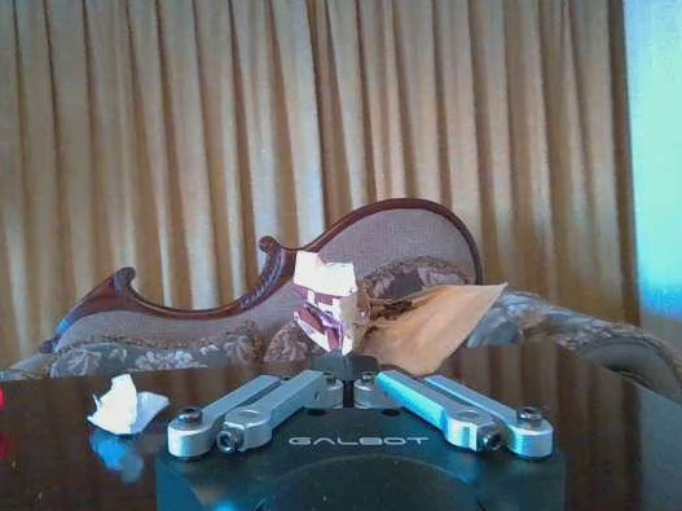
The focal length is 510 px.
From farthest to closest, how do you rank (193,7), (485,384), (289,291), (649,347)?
(193,7) → (289,291) → (649,347) → (485,384)

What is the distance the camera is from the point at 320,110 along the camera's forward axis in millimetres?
2444

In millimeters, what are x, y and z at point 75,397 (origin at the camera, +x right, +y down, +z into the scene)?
(-352, 189, 655)

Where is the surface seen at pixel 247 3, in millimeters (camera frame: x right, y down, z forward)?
(-452, -1226, 2406)

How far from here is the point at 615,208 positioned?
102.15 inches

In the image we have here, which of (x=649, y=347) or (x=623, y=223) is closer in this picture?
(x=649, y=347)

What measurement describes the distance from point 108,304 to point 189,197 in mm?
735

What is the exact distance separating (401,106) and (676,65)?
1126 mm

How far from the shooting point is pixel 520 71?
255.3 centimetres

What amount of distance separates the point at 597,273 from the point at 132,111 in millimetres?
2462

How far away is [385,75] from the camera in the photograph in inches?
98.81

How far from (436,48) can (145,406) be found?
2.411 meters

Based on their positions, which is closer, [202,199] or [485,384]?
[485,384]

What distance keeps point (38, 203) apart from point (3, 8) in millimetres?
954

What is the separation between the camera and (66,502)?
1.333ft

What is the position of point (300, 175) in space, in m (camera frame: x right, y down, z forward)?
(-0.196, -0.392, 2.456)

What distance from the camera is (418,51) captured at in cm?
251.5

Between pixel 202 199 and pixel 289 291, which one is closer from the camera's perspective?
pixel 289 291

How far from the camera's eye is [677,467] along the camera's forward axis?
0.416 meters

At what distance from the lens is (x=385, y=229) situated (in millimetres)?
1937

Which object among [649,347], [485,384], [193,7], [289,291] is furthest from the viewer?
[193,7]

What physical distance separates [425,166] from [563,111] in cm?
75.7

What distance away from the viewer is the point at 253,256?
2475 mm
